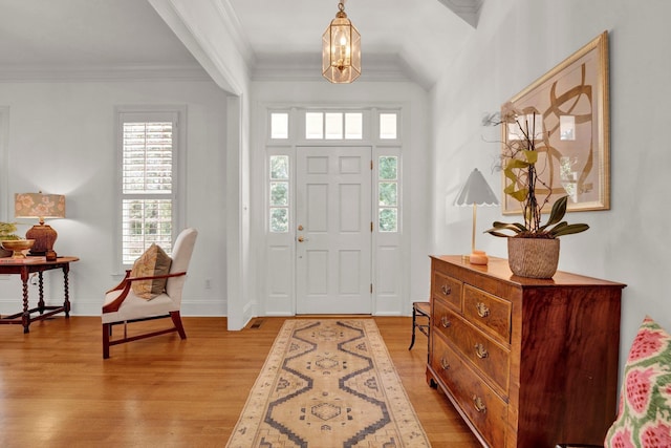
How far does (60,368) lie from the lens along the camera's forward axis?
2902 millimetres

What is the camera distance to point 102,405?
2344mm

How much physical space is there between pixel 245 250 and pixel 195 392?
1883 mm

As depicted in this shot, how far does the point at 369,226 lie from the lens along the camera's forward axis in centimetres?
449

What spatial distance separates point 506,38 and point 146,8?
9.93 ft

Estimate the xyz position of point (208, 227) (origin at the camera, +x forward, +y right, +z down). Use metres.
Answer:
(4.48, -1.57, 0.04)

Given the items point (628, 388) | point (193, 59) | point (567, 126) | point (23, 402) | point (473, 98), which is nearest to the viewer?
point (628, 388)

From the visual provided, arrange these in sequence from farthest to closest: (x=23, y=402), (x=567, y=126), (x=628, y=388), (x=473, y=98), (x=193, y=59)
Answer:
(x=193, y=59)
(x=473, y=98)
(x=23, y=402)
(x=567, y=126)
(x=628, y=388)

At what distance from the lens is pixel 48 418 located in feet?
7.20

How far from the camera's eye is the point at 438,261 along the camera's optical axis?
8.13 feet

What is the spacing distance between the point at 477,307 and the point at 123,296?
9.71ft

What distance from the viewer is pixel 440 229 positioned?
394cm

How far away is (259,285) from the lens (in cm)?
445

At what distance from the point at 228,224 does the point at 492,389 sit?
10.0 feet

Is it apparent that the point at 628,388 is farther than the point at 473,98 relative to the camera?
No

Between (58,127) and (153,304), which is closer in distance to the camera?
(153,304)

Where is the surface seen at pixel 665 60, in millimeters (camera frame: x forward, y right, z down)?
(1307, 1185, -588)

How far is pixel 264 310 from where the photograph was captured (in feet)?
14.6

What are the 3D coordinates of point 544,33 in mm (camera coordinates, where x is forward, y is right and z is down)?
(2029, 1168, -1065)

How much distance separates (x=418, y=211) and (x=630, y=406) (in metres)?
3.46

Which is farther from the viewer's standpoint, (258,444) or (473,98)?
(473,98)

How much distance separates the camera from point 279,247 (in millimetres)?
4465

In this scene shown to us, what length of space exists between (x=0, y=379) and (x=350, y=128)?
3987 mm
